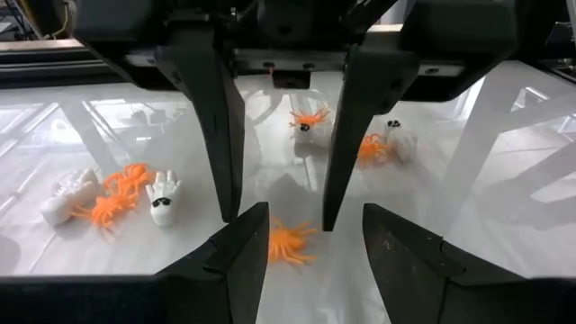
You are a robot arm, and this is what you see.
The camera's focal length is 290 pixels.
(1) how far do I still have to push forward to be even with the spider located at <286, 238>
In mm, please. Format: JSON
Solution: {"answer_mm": 23}
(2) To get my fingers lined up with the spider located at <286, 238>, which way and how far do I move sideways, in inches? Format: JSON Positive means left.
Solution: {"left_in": 0.5}
